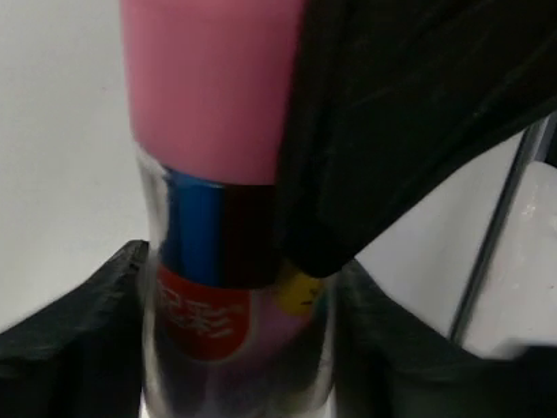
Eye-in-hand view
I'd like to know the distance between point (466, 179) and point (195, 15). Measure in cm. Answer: 36.7 centimeters
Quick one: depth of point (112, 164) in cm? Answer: 37.9 centimeters
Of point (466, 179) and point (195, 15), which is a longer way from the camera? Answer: point (466, 179)
